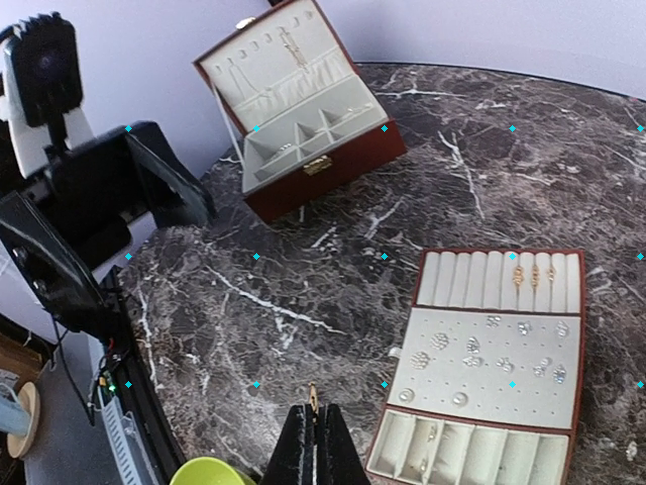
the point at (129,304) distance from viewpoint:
591 mm
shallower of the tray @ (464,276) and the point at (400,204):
The tray @ (464,276)
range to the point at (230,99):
563 mm
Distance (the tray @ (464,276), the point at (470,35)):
433 mm
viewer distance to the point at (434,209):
375 mm
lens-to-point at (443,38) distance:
511 mm
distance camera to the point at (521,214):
313 mm
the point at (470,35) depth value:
465 mm
